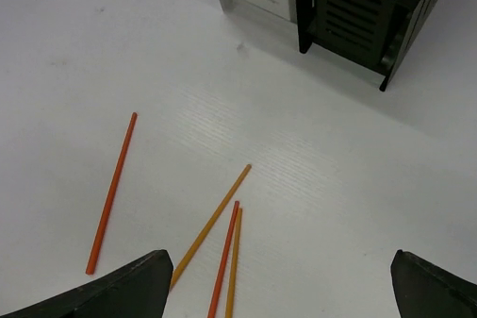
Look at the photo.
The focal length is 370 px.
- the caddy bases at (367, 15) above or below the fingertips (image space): above
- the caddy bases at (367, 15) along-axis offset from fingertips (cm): 25.7
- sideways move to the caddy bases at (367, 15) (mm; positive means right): 76
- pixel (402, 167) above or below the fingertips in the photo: above
